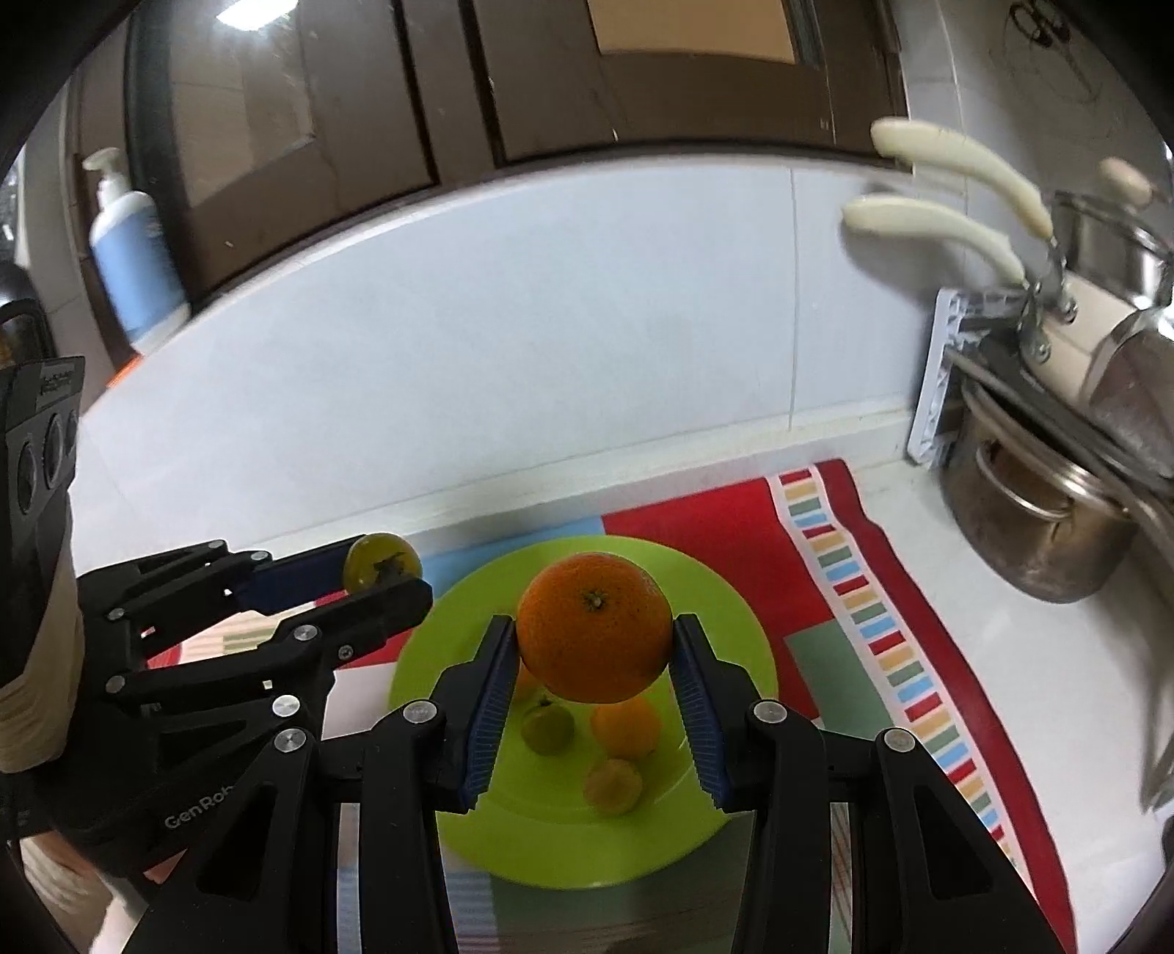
Thinking about the large orange at (593, 617), would the green plate at (532, 829) need to go farther away from the camera or closer to the camera to end up in the same spot? Answer in JSON.
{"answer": "closer"}
To reach the green plate at (532, 829), which vertical direction in the picture must the large orange at (593, 617) travel? Answer in JSON.
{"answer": "down"}
I'm curious, is the large orange at (593, 617) wider than 0.02 m? Answer in JSON.
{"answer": true}
Does sliding the yellow fruit at (625, 726) across to the large orange at (593, 617) bring it closer to the camera or take it farther from the camera? Answer in JSON.
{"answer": "closer"}
